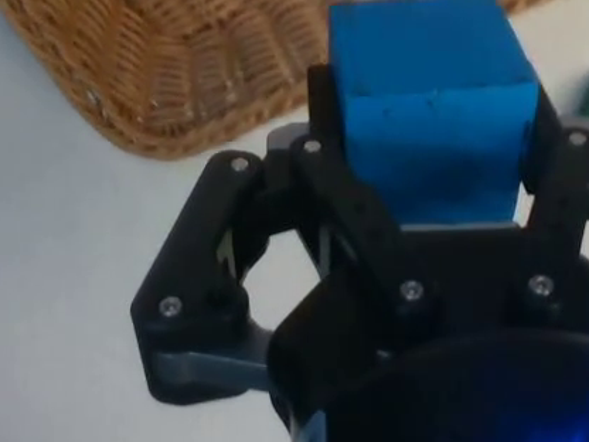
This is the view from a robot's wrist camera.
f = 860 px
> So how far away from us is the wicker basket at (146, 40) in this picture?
Approx. 408 mm
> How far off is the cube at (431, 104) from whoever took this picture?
Approx. 187 mm
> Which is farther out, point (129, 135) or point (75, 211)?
Point (75, 211)
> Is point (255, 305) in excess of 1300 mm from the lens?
No
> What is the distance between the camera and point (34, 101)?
Approx. 449 mm
